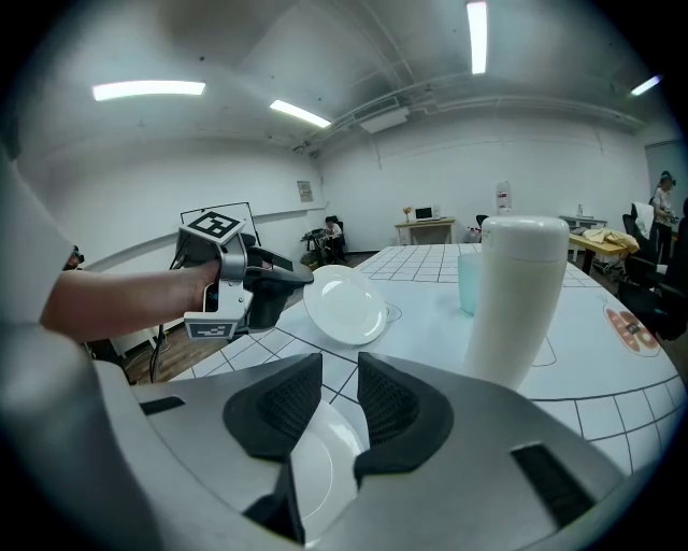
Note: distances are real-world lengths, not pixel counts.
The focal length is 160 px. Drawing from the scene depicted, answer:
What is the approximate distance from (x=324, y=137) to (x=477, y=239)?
153.78 inches

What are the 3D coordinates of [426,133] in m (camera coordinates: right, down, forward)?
(1.733, -2.789, 2.490)

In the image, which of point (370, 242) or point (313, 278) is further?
point (370, 242)

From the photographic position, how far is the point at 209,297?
0.487ft

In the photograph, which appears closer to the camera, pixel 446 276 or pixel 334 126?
pixel 446 276

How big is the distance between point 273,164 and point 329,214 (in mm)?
1997

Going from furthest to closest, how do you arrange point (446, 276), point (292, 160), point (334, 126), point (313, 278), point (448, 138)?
point (292, 160), point (334, 126), point (448, 138), point (446, 276), point (313, 278)

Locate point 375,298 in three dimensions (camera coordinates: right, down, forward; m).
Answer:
(0.063, 0.050, 0.288)

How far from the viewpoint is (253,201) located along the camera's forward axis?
113.06 inches

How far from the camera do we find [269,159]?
9.946 ft

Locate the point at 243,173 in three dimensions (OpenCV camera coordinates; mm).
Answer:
(-1921, -1920, 2640)

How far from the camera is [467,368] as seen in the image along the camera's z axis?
0.11 m

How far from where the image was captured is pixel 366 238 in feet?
13.54

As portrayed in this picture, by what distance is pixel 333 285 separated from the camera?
273 millimetres

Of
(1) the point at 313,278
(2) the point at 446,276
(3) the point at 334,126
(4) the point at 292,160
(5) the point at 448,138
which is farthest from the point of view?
(4) the point at 292,160

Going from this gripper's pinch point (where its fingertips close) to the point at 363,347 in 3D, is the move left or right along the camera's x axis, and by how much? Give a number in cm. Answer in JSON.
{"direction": "right", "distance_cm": 4.2}

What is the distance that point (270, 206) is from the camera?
10.445 feet

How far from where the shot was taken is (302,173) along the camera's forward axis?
379.6 centimetres

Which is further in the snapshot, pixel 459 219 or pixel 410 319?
pixel 459 219

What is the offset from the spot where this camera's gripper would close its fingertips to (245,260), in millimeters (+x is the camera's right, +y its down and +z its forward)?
(-99, -64, 60)

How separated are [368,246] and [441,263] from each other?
3.73m

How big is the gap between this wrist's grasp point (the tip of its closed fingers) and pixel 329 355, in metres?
0.14

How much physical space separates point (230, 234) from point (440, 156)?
384.9 centimetres

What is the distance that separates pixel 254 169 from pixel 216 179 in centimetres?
82.6

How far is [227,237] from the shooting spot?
16.6 centimetres

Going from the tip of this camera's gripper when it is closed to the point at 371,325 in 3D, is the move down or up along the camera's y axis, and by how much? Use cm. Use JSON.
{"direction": "down", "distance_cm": 3.5}

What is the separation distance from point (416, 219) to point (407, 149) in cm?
172.7
